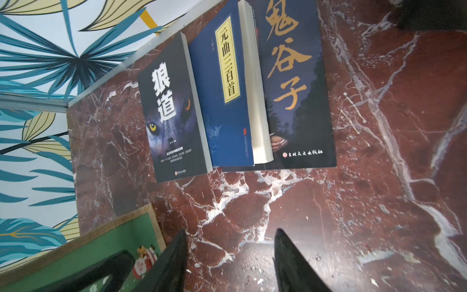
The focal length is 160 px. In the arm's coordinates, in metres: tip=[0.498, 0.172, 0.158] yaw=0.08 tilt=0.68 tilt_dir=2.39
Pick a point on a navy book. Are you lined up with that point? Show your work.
Navy book: at (216, 51)
Spot straight below the gripper: (280, 186)
Error right in the picture ≈ -0.075 m
Error up in the picture ≈ 0.168 m
Picture right, in the arm's axes = (cos(yaw), sin(yaw)) = (cos(0.08), sin(0.08)) = (0.997, 0.080)
Picture up, in the arm's axes = (-sin(yaw), cos(yaw)) = (-0.080, 0.997)
Move = error right × picture right + error up × picture up = -0.075 × (0.997, 0.080) + 0.168 × (-0.080, 0.997) = (-0.088, 0.161) m
Goal = tip + move = (0.498, 0.172) + (-0.088, 0.161) = (0.410, 0.333) m
Length of the move = √((-0.088)² + 0.161²) = 0.183 m
Lined up (within 0.02 m)? 0.183 ≥ 0.02, so no
